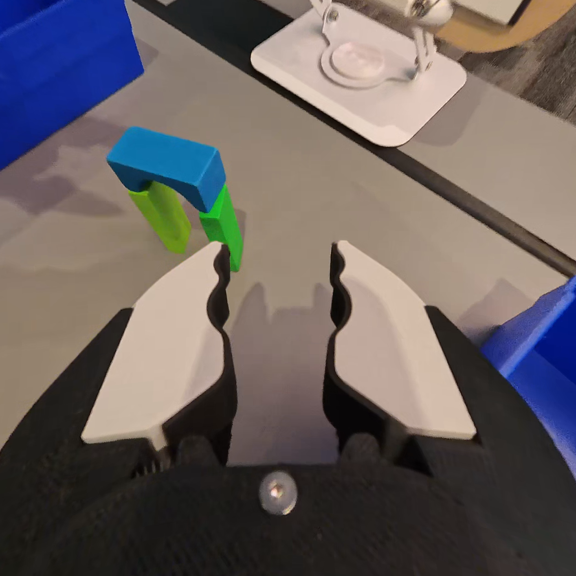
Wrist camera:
how far is the grey table at (315,194) from the black strip at (482,209) in real life
Give it in inches. Just the number.
6.3
Determine whether the grey table at (315,194) is positioned farther from the camera than the blue arch block at (167,165).
Yes
Of the black strip at (482,209) and the spot at (399,29), which one is farther from the camera?
spot at (399,29)
what depth is the white stand at (358,76) at
Give it in inches. Just the number.
14.2
In terms of depth, which comes first from the camera: the spot at (361,279) or the spot at (197,422)?
spot at (197,422)
The spot at (218,366) is how far from the camera? Give it in inches. Just the number.
3.0
What's the distance from my viewpoint to the spot at (9,4)? Give it in inches. Just the number.
14.8
Camera distance of the spot at (258,473)? Give it in inches. Just the number.
2.2
